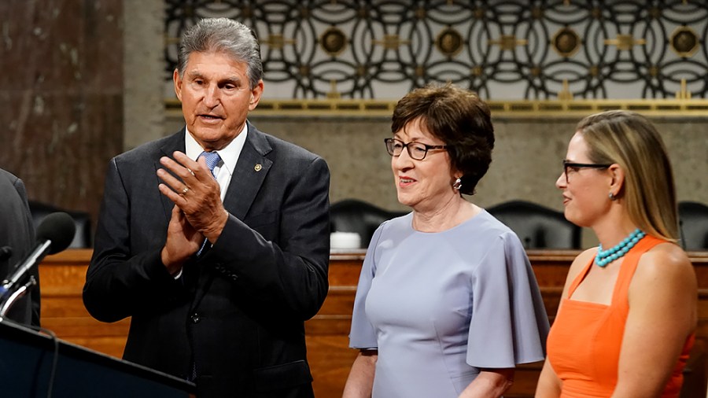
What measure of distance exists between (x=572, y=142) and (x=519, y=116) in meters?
10.7

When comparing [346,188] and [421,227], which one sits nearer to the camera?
[421,227]

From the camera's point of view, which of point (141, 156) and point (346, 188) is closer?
point (141, 156)

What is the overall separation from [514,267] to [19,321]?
1.11m

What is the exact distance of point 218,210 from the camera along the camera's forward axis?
4070mm

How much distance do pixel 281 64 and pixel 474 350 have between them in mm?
10712

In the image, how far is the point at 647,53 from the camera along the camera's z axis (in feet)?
48.6

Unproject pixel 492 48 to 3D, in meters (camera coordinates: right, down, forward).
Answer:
(1.05, -1.14, 14.84)

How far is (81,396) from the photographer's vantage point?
122 inches

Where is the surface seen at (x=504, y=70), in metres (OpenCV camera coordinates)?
(1.14, -0.97, 14.81)

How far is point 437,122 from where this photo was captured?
452 cm

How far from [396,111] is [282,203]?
378mm

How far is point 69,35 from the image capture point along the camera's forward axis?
13.0 metres

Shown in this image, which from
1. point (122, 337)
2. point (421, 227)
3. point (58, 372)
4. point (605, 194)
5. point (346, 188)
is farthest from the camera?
point (346, 188)

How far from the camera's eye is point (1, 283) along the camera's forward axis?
331 cm

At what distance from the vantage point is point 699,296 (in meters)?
7.85

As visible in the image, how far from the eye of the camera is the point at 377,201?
14766mm

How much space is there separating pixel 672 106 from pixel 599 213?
10862 mm

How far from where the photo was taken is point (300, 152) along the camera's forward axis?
4.63 metres

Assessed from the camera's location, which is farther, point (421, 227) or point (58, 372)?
point (421, 227)

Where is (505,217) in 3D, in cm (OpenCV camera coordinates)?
(81, 10, 1042)

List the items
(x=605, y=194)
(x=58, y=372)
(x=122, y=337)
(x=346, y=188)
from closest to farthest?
(x=58, y=372), (x=605, y=194), (x=122, y=337), (x=346, y=188)

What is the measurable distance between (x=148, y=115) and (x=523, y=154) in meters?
2.83
